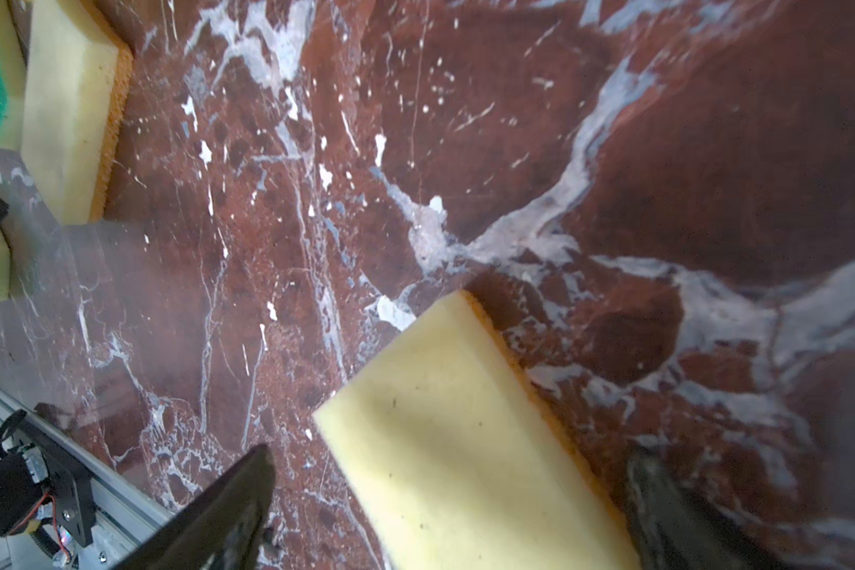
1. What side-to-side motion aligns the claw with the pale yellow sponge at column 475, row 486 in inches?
right: 0.4 inches
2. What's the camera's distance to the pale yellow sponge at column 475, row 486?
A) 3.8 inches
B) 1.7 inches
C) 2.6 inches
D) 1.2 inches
A
